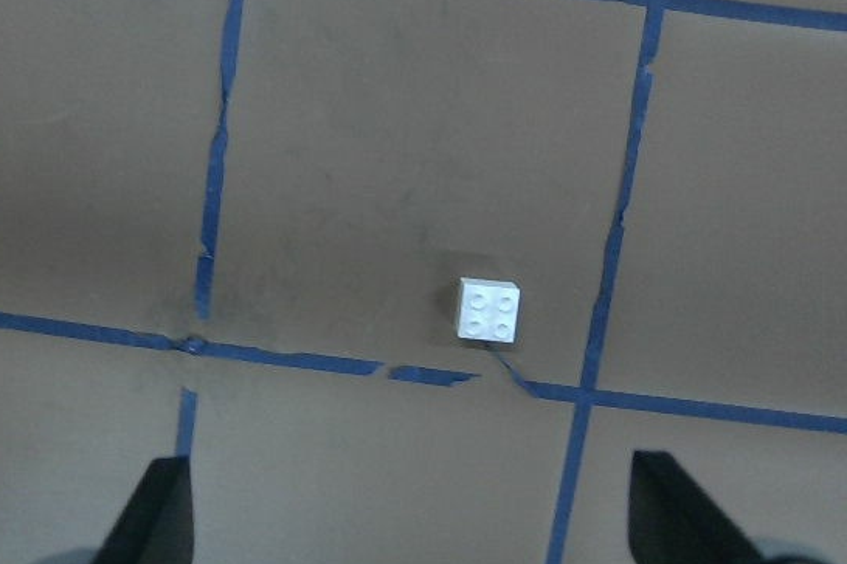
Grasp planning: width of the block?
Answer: 33 mm
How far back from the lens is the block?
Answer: 408 mm
